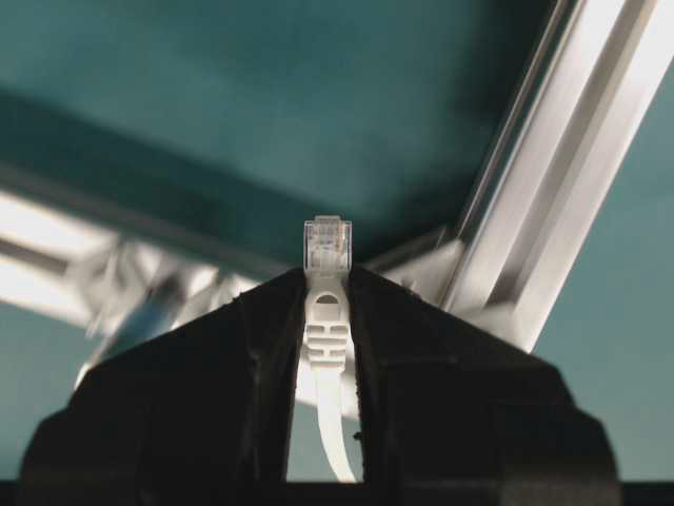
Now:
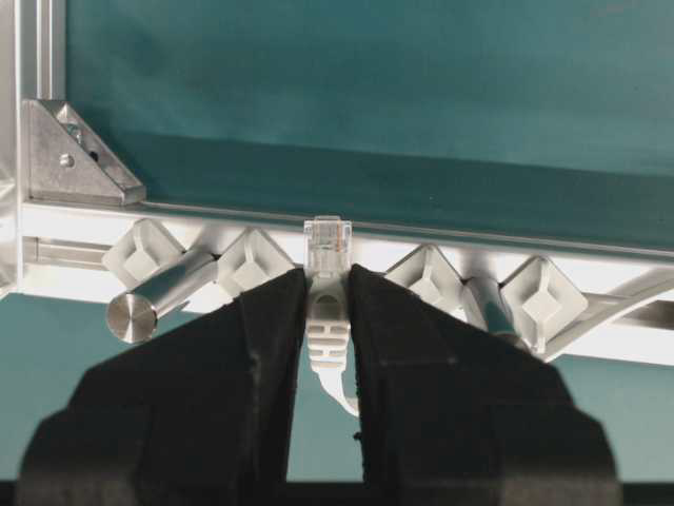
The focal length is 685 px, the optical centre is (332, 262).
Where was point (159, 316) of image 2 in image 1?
out of view
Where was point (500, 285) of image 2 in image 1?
out of view
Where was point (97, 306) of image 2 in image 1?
out of view
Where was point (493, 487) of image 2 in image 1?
on the gripper
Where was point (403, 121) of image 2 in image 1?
out of view
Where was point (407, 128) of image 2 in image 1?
out of view
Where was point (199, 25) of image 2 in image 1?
out of view
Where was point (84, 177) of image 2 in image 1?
out of view
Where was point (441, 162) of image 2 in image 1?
out of view
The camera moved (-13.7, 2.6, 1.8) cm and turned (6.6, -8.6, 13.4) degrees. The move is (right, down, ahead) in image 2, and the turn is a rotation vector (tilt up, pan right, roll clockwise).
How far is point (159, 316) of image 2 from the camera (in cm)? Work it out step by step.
In image 1: out of view, so can't triangulate
Depth by eye ≈ 15.7 cm
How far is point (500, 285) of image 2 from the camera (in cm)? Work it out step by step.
In image 1: out of view, so can't triangulate
Depth by eye ≈ 19.6 cm
